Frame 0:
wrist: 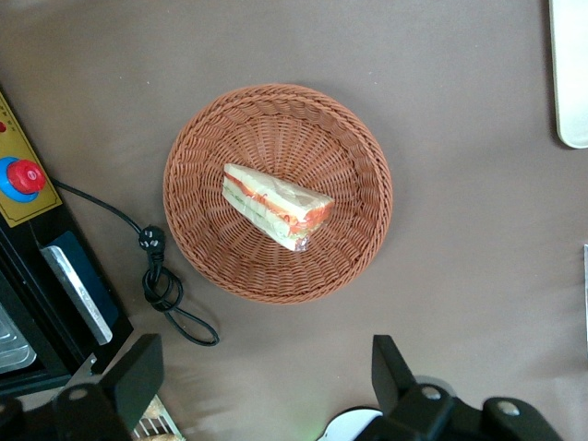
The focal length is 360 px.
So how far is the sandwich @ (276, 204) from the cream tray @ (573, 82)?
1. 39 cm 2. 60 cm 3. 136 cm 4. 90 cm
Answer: 1
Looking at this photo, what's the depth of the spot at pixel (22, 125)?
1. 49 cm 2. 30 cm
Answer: 1
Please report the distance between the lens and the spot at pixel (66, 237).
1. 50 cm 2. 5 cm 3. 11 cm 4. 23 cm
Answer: 1
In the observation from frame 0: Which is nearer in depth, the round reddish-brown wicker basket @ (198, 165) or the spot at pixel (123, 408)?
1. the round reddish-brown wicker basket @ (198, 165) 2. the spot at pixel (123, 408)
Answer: 2
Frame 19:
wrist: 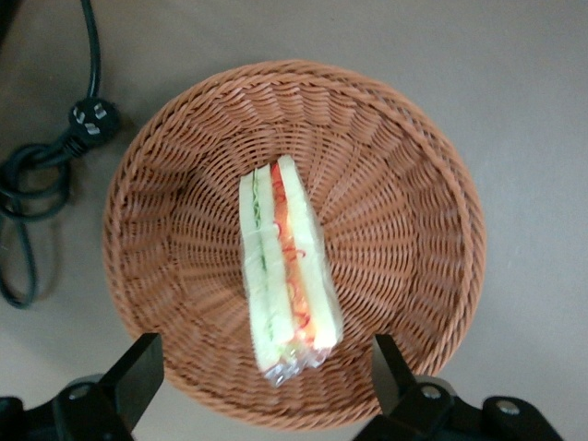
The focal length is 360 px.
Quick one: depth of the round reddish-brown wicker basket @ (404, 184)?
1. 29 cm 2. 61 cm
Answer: 1
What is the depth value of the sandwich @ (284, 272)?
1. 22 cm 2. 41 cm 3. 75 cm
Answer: 1
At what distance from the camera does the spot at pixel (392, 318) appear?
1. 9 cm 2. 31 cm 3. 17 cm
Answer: 2
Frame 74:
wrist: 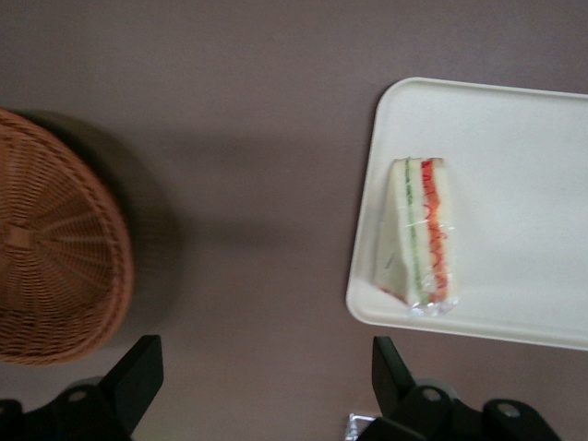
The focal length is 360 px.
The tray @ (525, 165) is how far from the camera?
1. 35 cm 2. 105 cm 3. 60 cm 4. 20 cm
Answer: 1
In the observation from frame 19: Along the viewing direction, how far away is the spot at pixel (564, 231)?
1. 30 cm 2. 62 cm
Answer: 1
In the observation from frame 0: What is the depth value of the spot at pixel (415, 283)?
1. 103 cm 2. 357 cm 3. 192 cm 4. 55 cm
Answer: 4
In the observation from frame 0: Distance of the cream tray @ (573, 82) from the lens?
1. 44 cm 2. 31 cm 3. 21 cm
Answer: 1
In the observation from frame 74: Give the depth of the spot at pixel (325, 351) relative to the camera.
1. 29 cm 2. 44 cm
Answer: 2
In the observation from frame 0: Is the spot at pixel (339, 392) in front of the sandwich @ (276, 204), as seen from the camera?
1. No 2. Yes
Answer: 1
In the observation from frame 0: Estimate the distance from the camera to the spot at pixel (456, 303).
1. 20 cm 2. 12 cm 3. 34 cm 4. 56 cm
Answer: 4
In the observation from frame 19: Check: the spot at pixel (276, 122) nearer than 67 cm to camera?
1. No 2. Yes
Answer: 2
